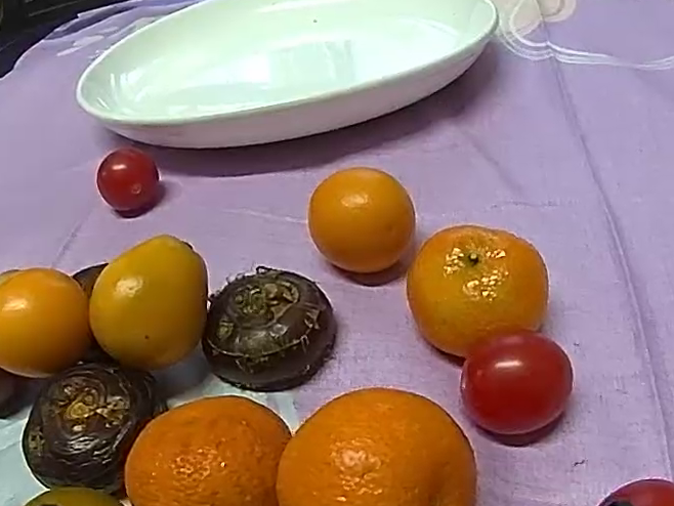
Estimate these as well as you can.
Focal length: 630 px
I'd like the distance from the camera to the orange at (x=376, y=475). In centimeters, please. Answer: approx. 13 centimeters
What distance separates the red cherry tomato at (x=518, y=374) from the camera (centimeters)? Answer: approx. 16 centimeters
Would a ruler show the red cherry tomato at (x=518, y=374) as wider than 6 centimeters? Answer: no
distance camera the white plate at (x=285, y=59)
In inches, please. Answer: approx. 15 inches
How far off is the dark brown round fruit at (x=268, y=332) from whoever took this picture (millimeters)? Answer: approx. 189 millimeters
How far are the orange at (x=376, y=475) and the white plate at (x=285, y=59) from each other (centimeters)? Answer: approx. 33 centimeters
